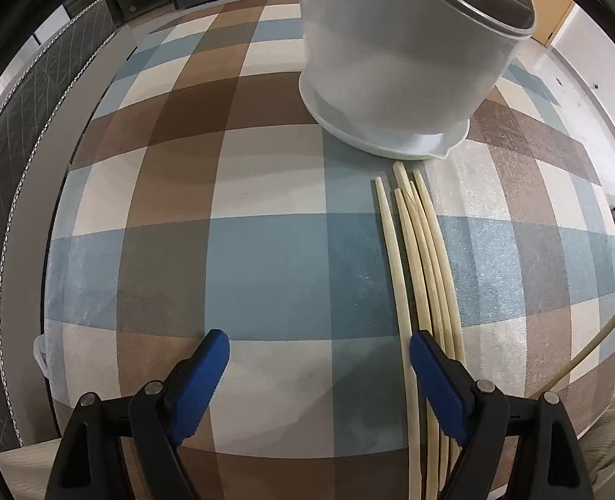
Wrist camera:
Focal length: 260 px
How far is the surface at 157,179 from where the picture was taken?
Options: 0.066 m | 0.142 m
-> 0.142 m
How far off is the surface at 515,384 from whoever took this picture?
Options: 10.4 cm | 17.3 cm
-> 10.4 cm
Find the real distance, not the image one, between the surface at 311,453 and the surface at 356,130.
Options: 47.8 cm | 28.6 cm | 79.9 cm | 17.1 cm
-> 17.1 cm
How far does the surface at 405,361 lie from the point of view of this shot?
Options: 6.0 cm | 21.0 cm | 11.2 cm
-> 11.2 cm
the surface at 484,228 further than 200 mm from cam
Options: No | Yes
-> No
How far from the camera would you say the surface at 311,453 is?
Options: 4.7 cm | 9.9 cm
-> 9.9 cm
